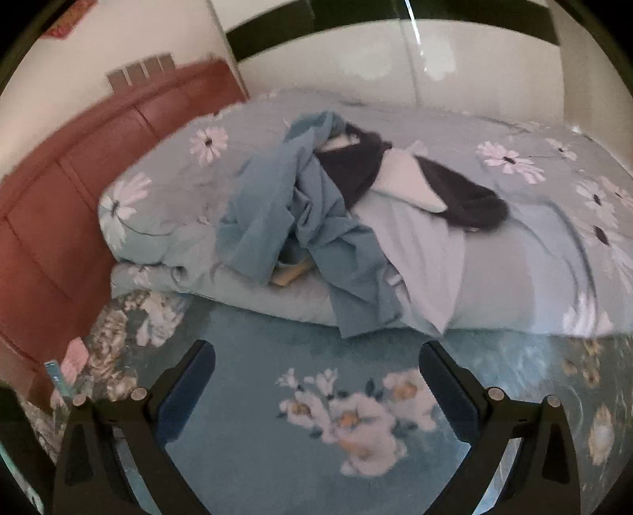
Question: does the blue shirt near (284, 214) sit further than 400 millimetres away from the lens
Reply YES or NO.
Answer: NO

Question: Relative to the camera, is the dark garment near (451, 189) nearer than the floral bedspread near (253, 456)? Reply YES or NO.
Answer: NO

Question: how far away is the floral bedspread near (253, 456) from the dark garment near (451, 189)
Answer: 484 millimetres

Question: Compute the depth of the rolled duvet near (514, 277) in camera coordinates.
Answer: 249 millimetres

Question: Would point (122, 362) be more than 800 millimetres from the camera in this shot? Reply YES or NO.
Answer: NO

